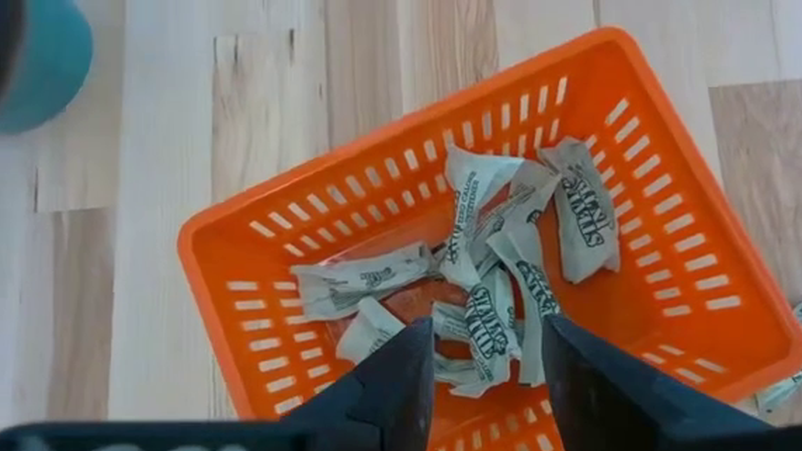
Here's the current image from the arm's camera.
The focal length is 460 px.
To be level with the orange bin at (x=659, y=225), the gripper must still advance 5.2 cm.
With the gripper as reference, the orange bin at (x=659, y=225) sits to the right.
